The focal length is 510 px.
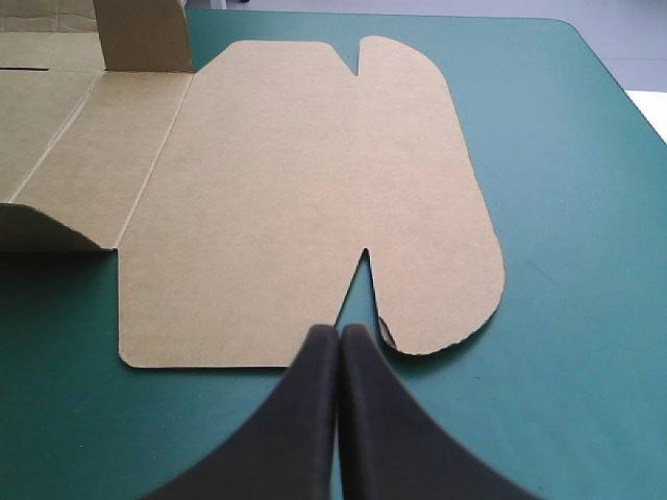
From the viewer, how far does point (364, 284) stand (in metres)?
0.355

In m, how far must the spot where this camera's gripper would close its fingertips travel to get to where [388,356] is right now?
0.200

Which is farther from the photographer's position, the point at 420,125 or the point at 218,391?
the point at 420,125

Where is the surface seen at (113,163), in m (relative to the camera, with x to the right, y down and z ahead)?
(-0.186, -0.053, 0.440)

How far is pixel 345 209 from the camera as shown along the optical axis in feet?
1.351

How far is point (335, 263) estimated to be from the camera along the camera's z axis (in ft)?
1.206

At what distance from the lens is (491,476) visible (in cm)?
6.5

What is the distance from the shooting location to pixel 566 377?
30.8 cm

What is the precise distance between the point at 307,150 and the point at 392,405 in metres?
0.398

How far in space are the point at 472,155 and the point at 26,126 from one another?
409mm

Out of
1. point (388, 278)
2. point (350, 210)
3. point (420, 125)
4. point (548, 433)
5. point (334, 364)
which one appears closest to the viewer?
point (334, 364)

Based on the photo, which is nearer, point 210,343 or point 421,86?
point 210,343

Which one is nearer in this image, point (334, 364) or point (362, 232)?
point (334, 364)

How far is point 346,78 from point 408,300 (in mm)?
316

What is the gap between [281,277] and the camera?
0.355 metres

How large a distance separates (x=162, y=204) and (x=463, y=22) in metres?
0.507

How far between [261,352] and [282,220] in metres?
0.119

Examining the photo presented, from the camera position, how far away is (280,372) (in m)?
0.302

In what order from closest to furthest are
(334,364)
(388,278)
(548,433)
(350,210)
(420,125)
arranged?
(334,364)
(548,433)
(388,278)
(350,210)
(420,125)

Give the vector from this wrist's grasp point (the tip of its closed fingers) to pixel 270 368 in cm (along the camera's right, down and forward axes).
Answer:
(-3.8, 5.2, 18.1)

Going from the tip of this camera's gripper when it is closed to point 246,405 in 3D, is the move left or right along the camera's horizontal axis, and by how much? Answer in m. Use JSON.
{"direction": "left", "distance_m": 0.049}

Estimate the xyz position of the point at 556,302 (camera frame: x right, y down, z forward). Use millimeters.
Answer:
(151, 52, 350)

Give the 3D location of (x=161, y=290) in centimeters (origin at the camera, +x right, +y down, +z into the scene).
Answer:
(-11.3, 4.3, 34.2)

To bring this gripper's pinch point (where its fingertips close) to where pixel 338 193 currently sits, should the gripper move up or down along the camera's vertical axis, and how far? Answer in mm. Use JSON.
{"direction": "up", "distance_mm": 59}

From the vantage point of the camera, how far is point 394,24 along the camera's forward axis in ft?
2.269

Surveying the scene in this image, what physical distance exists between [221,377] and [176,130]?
267mm

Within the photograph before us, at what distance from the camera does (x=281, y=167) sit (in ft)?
1.469
